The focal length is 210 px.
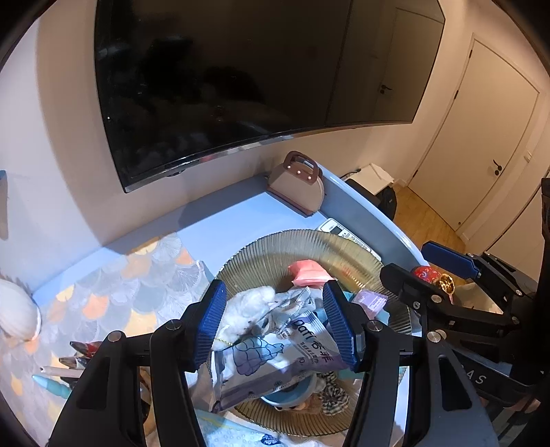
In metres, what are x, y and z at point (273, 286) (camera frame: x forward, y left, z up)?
(0.306, -0.001, -0.085)

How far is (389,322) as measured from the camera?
254 mm

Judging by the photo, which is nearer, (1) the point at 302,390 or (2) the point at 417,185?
(1) the point at 302,390

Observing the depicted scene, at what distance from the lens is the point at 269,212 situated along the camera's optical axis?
0.413m

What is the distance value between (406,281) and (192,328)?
0.398ft

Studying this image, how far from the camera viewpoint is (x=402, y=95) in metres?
0.438

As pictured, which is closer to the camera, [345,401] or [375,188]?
[345,401]

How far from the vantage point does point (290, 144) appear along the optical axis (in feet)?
1.573

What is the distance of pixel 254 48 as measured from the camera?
0.156 metres

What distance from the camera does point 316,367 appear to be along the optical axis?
15.7 cm

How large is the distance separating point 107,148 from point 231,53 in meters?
0.206

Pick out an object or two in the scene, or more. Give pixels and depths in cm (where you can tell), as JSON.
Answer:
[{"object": "shell", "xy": [17, 313]}, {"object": "purple wipes pack", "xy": [371, 298], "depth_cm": 23.7}, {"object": "checked scrunchie", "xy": [333, 395], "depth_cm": 18.9}, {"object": "white plush", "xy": [251, 306], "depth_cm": 18.2}, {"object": "ribbed glass plate", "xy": [275, 248]}, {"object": "pink pack", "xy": [307, 273], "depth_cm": 26.5}]

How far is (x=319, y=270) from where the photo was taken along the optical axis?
27.1cm

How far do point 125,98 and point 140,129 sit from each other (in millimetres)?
35

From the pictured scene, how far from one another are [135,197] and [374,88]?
0.505 meters

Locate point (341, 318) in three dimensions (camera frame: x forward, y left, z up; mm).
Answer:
(86, -31, -40)

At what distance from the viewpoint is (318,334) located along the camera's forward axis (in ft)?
0.643

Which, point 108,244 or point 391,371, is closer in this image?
point 391,371
